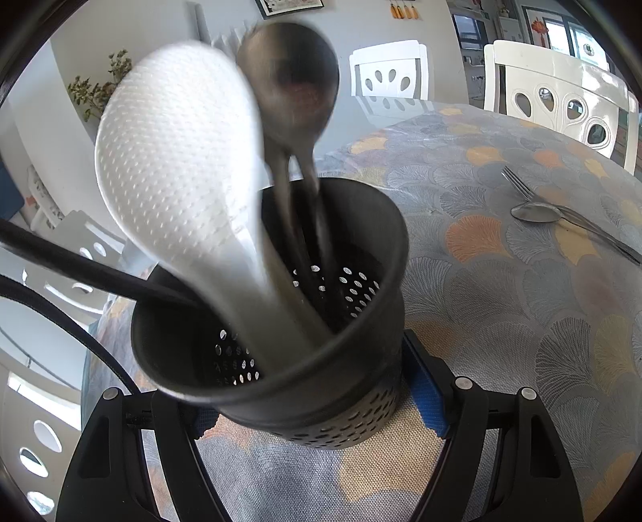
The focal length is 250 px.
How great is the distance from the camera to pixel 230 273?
0.215 feet

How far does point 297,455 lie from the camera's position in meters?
0.095

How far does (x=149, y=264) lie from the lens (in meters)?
0.302

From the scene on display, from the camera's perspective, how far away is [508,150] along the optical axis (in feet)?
0.674

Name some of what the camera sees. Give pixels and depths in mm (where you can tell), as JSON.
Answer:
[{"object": "patterned tablecloth", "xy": [522, 301], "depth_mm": 105}, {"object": "white dotted rice paddle", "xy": [181, 160]}, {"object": "black perforated utensil holder", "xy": [328, 391], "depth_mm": 46}, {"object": "metal spoon", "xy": [293, 84]}]

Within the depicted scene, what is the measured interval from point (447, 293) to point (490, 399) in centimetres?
7.7

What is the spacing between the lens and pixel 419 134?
0.933 ft

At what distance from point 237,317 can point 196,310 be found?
18 mm

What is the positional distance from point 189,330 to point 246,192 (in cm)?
4.8

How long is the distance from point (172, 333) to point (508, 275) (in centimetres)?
17.3

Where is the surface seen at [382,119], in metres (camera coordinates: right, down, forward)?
(0.120, -0.276, 0.386)

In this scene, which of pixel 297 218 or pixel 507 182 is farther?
pixel 507 182

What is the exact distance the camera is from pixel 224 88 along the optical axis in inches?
2.00

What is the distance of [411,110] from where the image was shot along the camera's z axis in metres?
0.393

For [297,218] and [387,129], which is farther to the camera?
[387,129]

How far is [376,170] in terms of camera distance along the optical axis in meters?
0.246

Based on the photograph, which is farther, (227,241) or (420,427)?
(420,427)

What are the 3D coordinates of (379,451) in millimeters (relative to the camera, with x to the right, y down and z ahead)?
(28, 83, 87)
